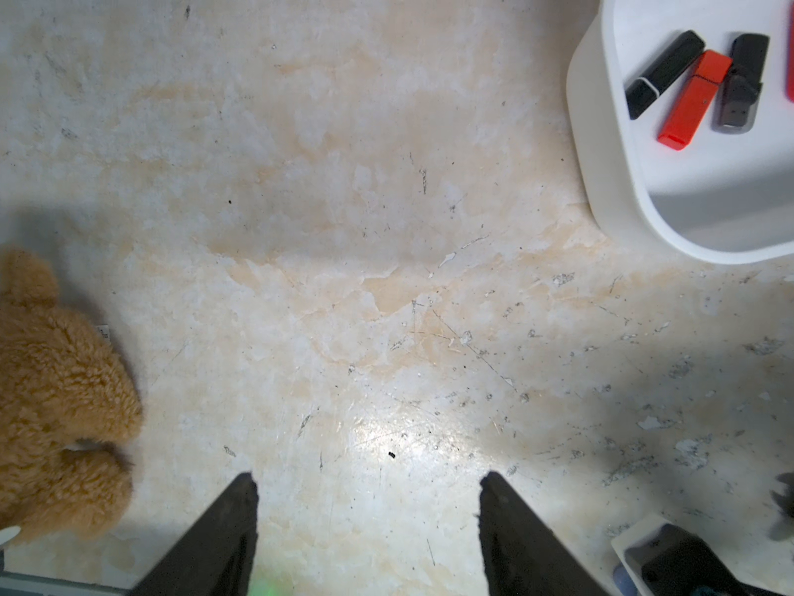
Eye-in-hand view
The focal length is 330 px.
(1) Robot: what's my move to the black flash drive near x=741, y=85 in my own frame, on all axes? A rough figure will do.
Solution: 23 cm to the right, then 11 cm up, then 18 cm forward
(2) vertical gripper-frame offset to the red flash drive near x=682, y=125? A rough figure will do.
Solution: 8 cm up
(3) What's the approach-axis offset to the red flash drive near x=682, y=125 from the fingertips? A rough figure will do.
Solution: 17 cm
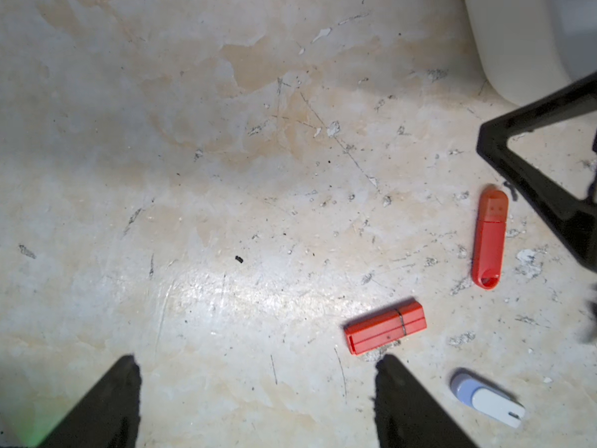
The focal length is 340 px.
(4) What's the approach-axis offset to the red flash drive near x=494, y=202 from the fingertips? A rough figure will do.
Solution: 13 cm
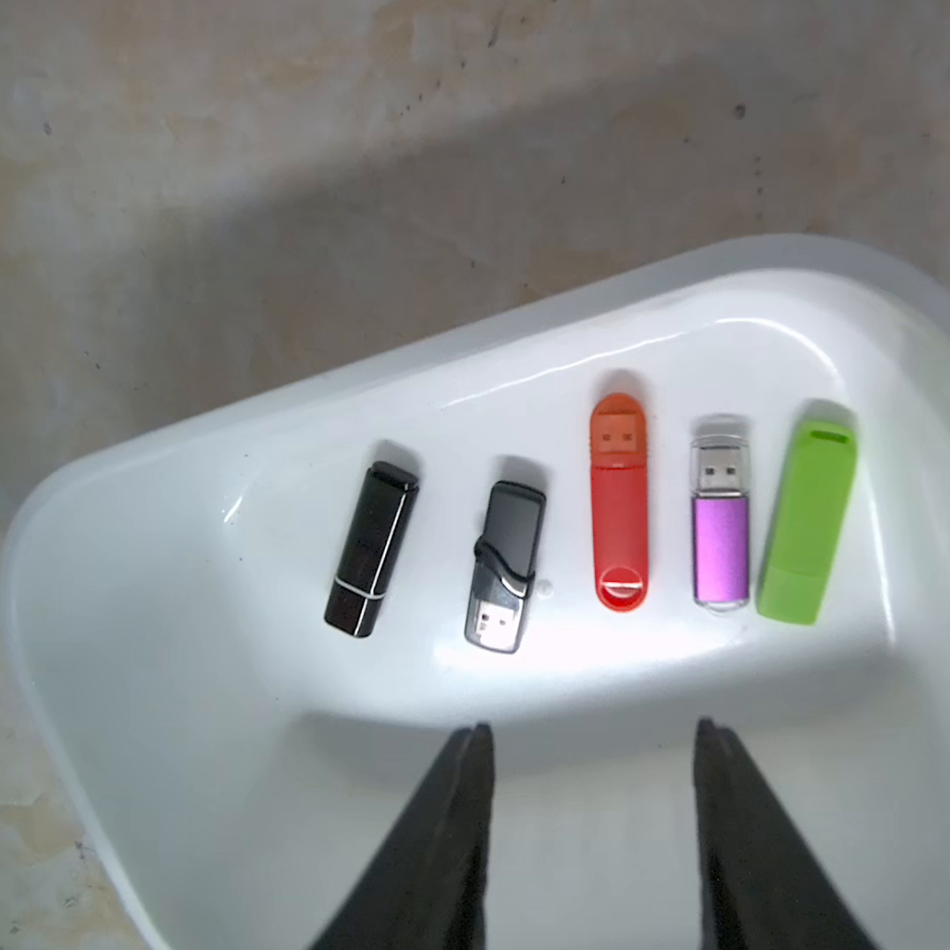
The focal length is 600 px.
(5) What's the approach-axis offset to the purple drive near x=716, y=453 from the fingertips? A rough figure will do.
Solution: 9 cm
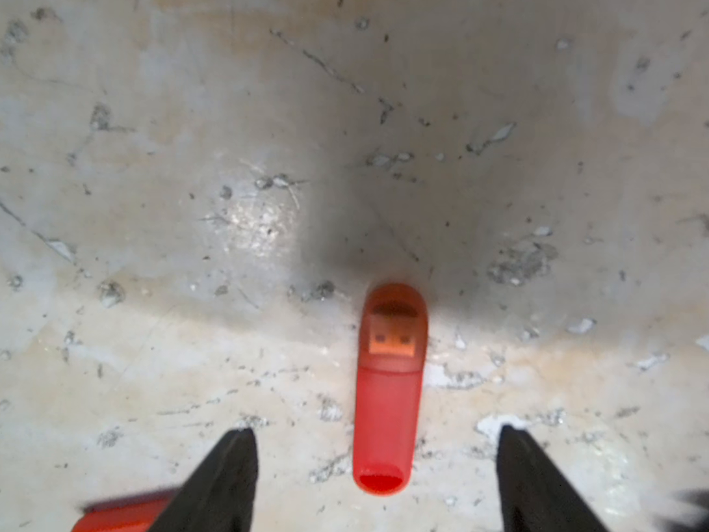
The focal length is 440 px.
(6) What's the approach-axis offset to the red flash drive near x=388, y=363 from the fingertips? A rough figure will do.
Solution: 2 cm
